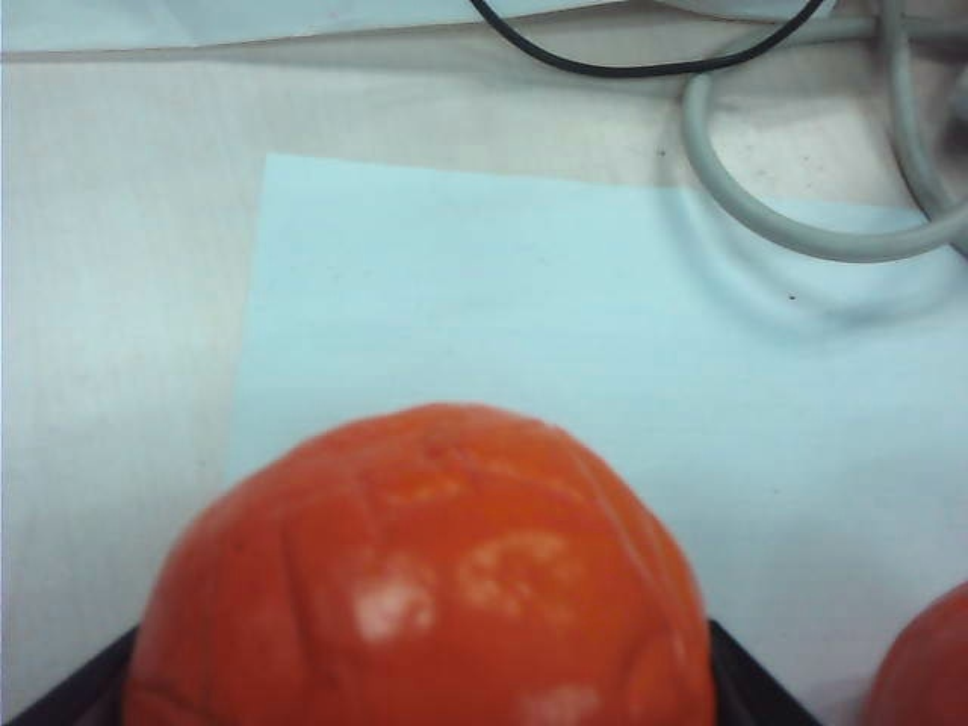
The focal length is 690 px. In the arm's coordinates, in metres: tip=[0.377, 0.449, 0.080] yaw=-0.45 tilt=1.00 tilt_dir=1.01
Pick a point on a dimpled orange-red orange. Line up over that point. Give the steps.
Dimpled orange-red orange: at (439, 566)
Going straight down, the gripper lands at: (428, 628)
Error right in the picture ≈ -0.002 m
Error up in the picture ≈ 0.004 m
Picture right, in the arm's axes = (cos(yaw), sin(yaw)) = (cos(-0.45), sin(-0.45)) = (0.900, -0.435)
Picture up, in the arm's axes = (-sin(yaw), cos(yaw)) = (0.435, 0.900)
Move = error right × picture right + error up × picture up = -0.002 × (0.900, -0.435) + 0.004 × (0.435, 0.900) = (0.000, 0.004) m
Goal = tip + move = (0.377, 0.449) + (0.000, 0.004) = (0.377, 0.453) m
Distance to move = √(0.000² + 0.004²) = 0.004 m
Already lined up (within 0.02 m)? 0.004 < 0.02, so yes
